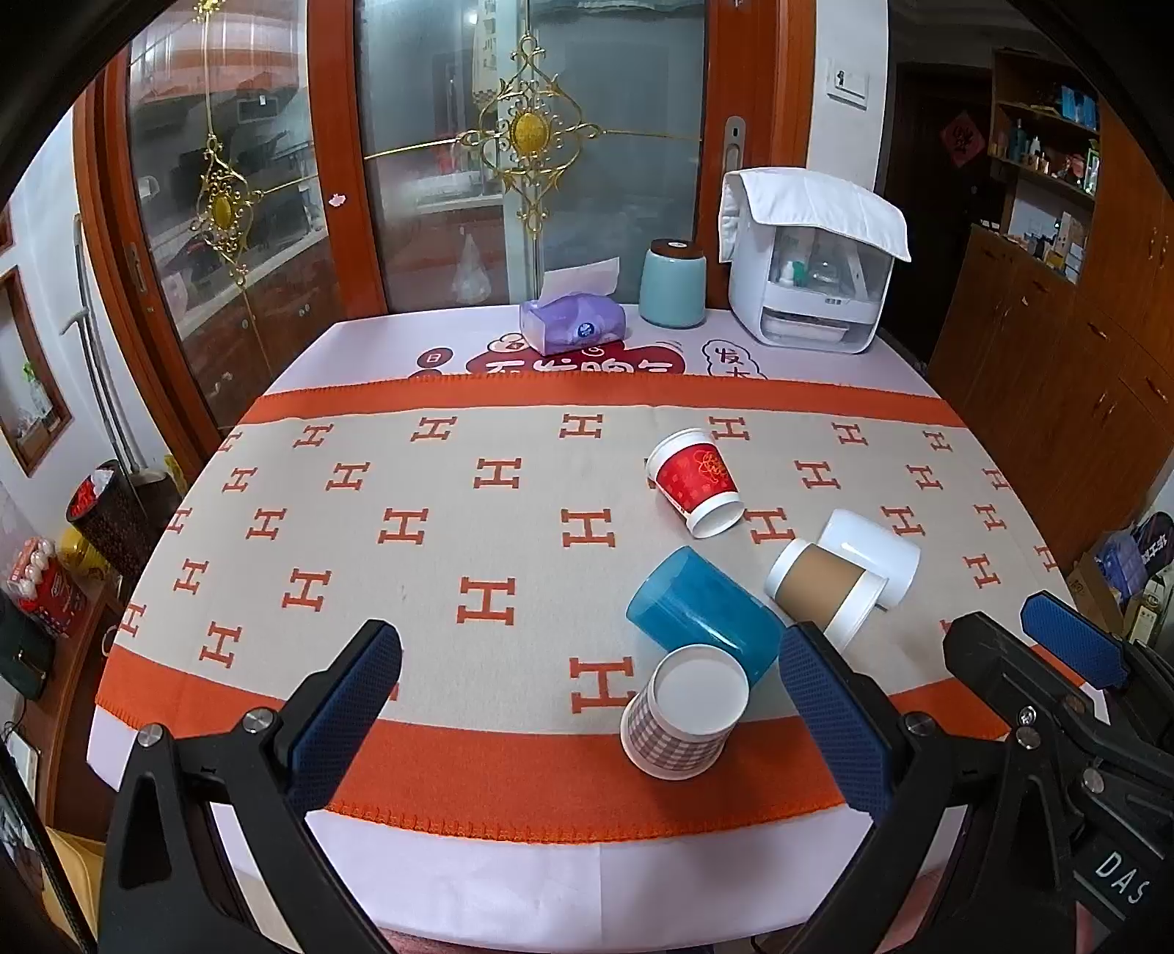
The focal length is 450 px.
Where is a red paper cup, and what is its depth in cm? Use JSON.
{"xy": [694, 481], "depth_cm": 36.7}
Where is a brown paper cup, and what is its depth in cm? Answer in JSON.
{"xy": [825, 591], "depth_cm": 28.9}
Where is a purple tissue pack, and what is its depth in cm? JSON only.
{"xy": [573, 318], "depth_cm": 60.5}
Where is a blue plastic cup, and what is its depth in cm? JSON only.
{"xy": [700, 613], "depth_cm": 27.7}
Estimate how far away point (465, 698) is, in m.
0.289
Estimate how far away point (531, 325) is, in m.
0.619
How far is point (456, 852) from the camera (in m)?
0.210
